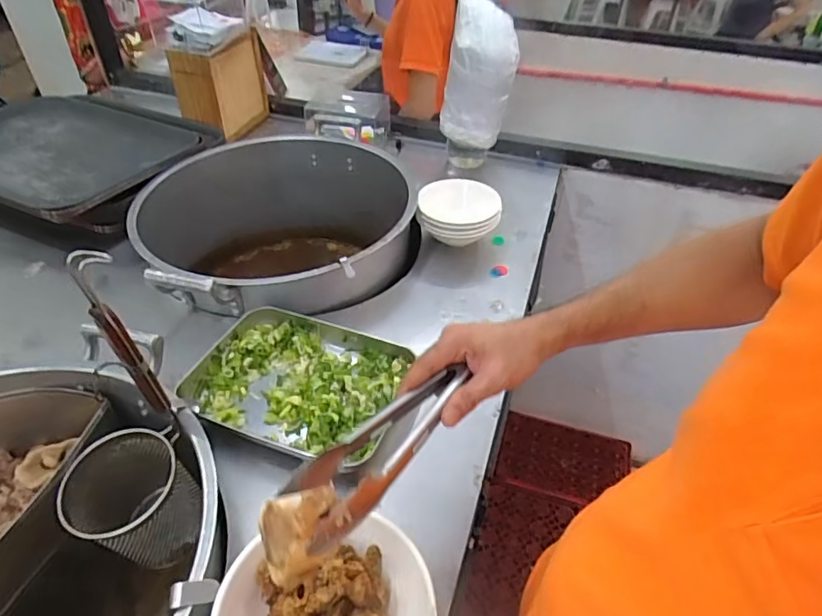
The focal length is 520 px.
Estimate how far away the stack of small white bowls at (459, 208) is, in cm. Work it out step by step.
Endpoints: (416, 212), (502, 212)
Real size ~ 15.0 cm
Size in the image = 502 - 416 = 86 px
Distance = focal length * real size / size in the image = 520 * 15.0 / 86 = 90.7 cm
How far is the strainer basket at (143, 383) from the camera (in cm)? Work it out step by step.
Endpoints: (110, 256), (110, 548)
Real size ~ 29.9 cm
Size in the image = 548 - 256 = 292 px
Distance = focal length * real size / size in the image = 520 * 29.9 / 292 = 53.2 cm
